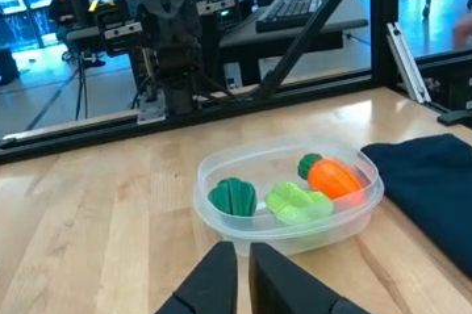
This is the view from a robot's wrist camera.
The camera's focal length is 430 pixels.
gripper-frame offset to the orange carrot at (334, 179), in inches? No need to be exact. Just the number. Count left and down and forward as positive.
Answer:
[-4, 3, 12]
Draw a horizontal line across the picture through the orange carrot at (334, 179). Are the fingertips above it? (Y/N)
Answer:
N
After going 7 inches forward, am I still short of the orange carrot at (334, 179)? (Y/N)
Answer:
Y
